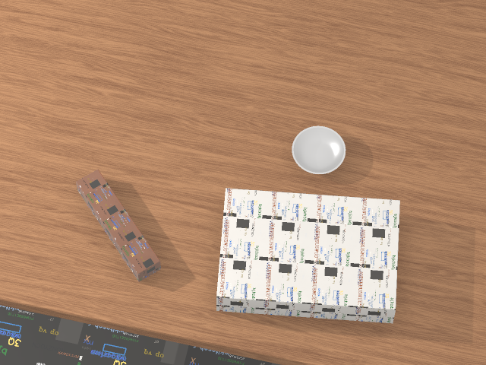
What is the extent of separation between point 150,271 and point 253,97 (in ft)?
1.27

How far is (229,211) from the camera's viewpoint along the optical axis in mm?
3299

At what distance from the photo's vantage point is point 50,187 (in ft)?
11.10

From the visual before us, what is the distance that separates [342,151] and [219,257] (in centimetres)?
31.0

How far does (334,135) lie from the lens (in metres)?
3.41

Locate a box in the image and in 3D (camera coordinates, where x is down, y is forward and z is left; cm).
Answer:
[309,255], at (12.4, 326.5, -11.2)

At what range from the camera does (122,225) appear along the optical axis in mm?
3313

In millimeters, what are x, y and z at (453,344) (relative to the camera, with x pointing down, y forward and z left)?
(274, 3265, -356)

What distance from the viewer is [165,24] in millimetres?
3526

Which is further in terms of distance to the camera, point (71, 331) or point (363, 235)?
point (71, 331)

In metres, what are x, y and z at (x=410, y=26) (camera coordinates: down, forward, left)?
(-0.283, 3.530, -0.306)

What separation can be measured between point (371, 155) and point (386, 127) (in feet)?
0.21

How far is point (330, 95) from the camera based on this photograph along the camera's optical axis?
3.47m

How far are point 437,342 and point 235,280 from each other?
0.36 meters

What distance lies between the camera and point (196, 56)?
3.50m

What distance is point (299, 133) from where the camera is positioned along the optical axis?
340.6 centimetres
